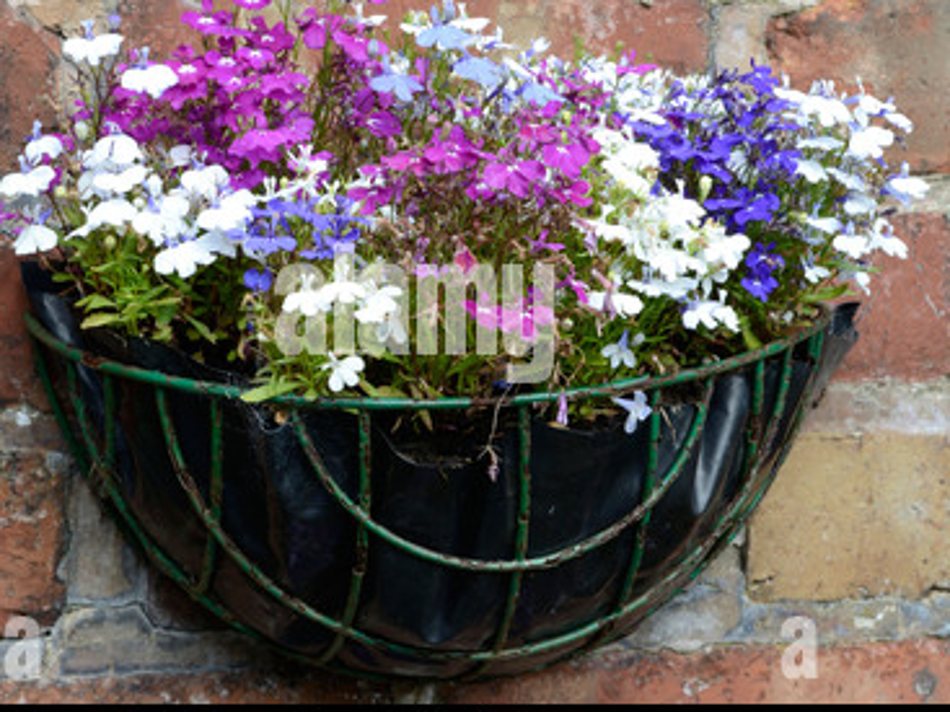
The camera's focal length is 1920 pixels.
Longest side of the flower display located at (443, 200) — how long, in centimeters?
around 30.5 centimeters

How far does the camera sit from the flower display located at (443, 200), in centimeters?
around 65.3 centimeters

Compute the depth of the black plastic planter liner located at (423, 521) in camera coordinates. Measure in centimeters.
around 65.6 centimeters

